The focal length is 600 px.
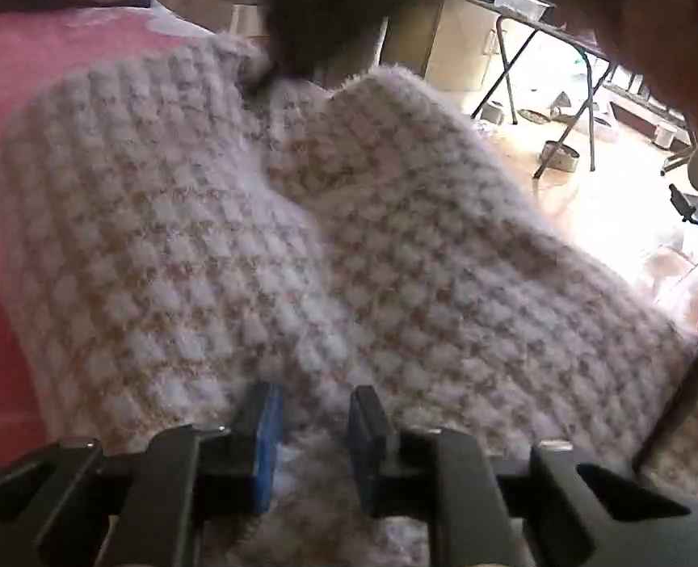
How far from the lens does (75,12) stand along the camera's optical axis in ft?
2.014

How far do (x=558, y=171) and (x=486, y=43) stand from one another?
0.517 m

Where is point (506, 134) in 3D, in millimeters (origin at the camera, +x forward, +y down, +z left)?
(2119, -544, -583)

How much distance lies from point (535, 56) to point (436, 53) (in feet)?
1.731

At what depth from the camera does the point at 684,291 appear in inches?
61.90

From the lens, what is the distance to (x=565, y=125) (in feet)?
7.841

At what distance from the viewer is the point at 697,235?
185.7 cm

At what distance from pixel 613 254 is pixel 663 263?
0.208 meters

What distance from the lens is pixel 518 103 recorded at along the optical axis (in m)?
2.316

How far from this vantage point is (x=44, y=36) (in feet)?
1.737

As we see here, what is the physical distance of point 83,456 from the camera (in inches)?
3.44

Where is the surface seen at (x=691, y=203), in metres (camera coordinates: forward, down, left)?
(1.661, -0.240, -1.078)

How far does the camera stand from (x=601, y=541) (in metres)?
0.067

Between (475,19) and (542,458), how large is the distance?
203.2 cm

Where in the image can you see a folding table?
(567, 36)
